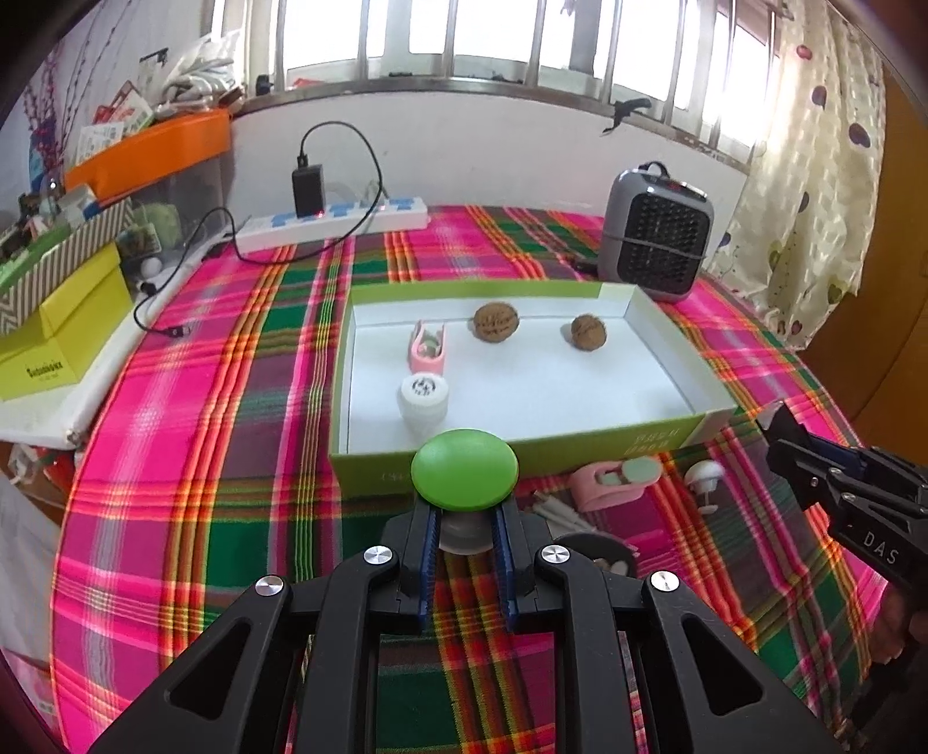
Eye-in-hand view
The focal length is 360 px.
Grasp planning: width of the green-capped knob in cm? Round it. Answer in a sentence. The true width of the green-capped knob is 3 centimeters.
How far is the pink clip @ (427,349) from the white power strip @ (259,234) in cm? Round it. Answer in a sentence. distance from the pink clip @ (427,349) to the white power strip @ (259,234) is roughly 32 centimeters
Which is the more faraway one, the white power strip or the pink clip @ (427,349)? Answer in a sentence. Comparing the white power strip with the pink clip @ (427,349), the object at greater depth is the white power strip.
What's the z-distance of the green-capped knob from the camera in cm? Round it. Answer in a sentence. The depth at the green-capped knob is 11 centimeters.
